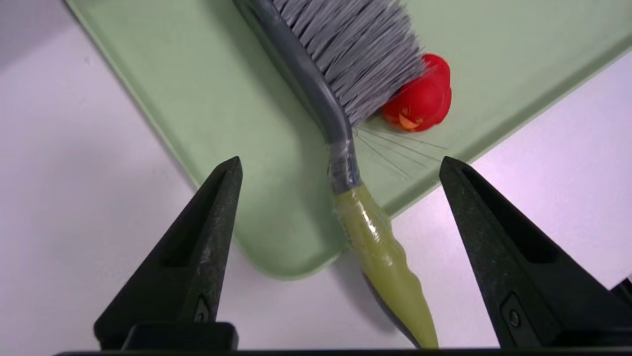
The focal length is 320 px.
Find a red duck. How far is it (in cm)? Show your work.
Location: (419, 99)
Opposite edges: (400, 129), (449, 67)
Size in pixels = √((449 - 400)² + (129 - 67)²) = 79 px
True size ≈ 4.8 cm
Depth = focal length · true size / size in pixels = 320 · 4.8 / 79 = 19.4 cm
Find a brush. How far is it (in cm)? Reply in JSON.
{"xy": [345, 64], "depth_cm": 19.1}
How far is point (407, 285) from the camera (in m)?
0.193
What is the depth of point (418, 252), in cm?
22.5
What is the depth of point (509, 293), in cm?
7.9
